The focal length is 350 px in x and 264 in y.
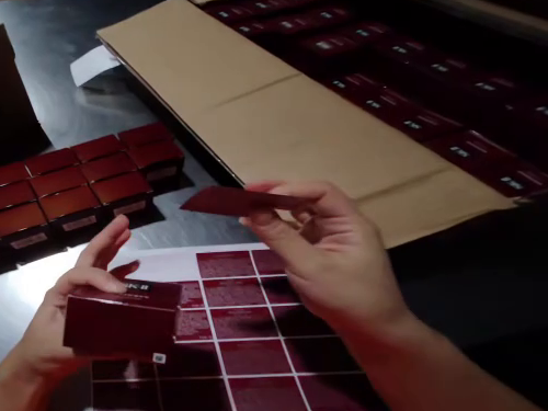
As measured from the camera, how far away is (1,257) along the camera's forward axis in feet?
1.000

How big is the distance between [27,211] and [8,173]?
82 mm

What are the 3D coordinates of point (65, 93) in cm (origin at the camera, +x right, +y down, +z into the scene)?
(-34.4, -27.7, 55.1)

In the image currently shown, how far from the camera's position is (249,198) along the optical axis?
231 mm

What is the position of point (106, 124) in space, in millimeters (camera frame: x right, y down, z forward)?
(-249, -182, 525)

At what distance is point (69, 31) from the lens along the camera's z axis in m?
0.662

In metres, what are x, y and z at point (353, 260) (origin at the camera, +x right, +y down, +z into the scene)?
(0.041, 0.042, 0.240)

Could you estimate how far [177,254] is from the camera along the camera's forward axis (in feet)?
1.275

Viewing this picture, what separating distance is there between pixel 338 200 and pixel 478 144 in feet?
1.207

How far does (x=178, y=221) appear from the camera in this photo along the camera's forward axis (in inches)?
16.85

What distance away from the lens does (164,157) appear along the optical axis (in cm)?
41.2

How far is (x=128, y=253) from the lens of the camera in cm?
37.1

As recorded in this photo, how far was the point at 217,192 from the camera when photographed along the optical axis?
0.225 meters

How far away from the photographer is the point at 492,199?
0.416m
